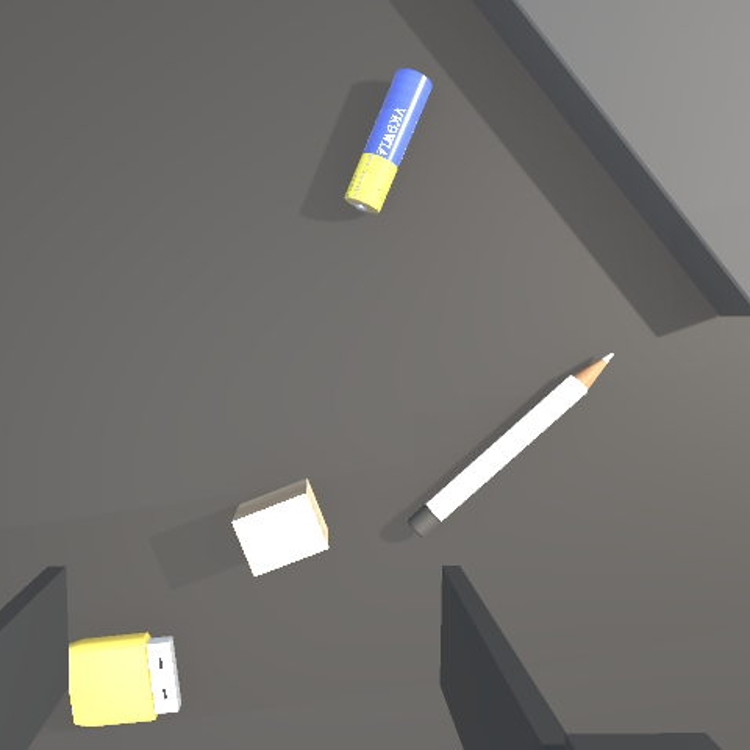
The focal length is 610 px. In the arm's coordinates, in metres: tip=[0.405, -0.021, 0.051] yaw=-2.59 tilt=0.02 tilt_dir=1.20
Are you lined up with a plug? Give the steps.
Plug: at (122, 678)
Spot straight below the gripper: (291, 450)
Offset right in the picture ≈ -0.067 m
Offset up in the picture ≈ -0.092 m
Picture right, in the arm's axes = (cos(yaw), sin(yaw)) = (cos(-2.59), sin(-2.59)) = (-0.852, -0.524)
Picture up, in the arm's axes = (-sin(yaw), cos(yaw)) = (0.524, -0.852)
Move = offset right · picture right + offset up · picture up = -0.067 · (-0.852, -0.524) + (-0.092) · (0.524, -0.852) = (0.009, 0.113) m
New position = tip + move = (0.405, -0.021) + (0.009, 0.113) = (0.414, 0.092) m
Distance to move = √(0.009² + 0.113²) = 0.113 m
Lined up (within 0.02 m)? 0.113 ≥ 0.02, so no
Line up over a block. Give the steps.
Block: at (280, 527)
Spot straight below the gripper: (291, 450)
Offset right in the picture ≈ -0.003 m
Offset up in the picture ≈ -0.024 m
Picture right, in the arm's axes = (cos(yaw), sin(yaw)) = (cos(-2.59), sin(-2.59)) = (-0.852, -0.524)
Picture up, in the arm's axes = (-sin(yaw), cos(yaw)) = (0.524, -0.852)
Move = offset right · picture right + offset up · picture up = -0.003 · (-0.852, -0.524) + (-0.024) · (0.524, -0.852) = (-0.010, 0.022) m
New position = tip + move = (0.405, -0.021) + (-0.010, 0.022) = (0.395, 0.001) m
Distance to move = √((-0.010)² + 0.022²) = 0.024 m
Lined up before the move (within 0.02 m)? 0.024 ≥ 0.02, so no
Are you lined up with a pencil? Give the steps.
Pencil: at (505, 449)
Spot straight below the gripper: (291, 450)
Offset right in the picture ≈ 0.084 m
Offset up in the picture ≈ 0.002 m
Picture right, in the arm's axes = (cos(yaw), sin(yaw)) = (cos(-2.59), sin(-2.59)) = (-0.852, -0.524)
Picture up, in the arm's axes = (-sin(yaw), cos(yaw)) = (0.524, -0.852)
Move = offset right · picture right + offset up · picture up = 0.084 · (-0.852, -0.524) + 0.002 · (0.524, -0.852) = (-0.071, -0.046) m
New position = tip + move = (0.405, -0.021) + (-0.071, -0.046) = (0.334, -0.067) m
Distance to move = √((-0.071)² + (-0.046)²) = 0.085 m
Lined up (within 0.02 m)? 0.085 ≥ 0.02, so no
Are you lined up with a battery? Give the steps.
Battery: at (388, 141)
Spot straight below the gripper: (291, 450)
Offset right in the picture ≈ 0.035 m
Offset up in the picture ≈ 0.117 m
Picture right, in the arm's axes = (cos(yaw), sin(yaw)) = (cos(-2.59), sin(-2.59)) = (-0.852, -0.524)
Picture up, in the arm's axes = (-sin(yaw), cos(yaw)) = (0.524, -0.852)
Move = offset right · picture right + offset up · picture up = 0.035 · (-0.852, -0.524) + 0.117 · (0.524, -0.852) = (0.031, -0.118) m
New position = tip + move = (0.405, -0.021) + (0.031, -0.118) = (0.436, -0.139) m
Distance to move = √(0.031² + (-0.118)²) = 0.122 m
Lined up (within 0.02 m)? 0.122 ≥ 0.02, so no
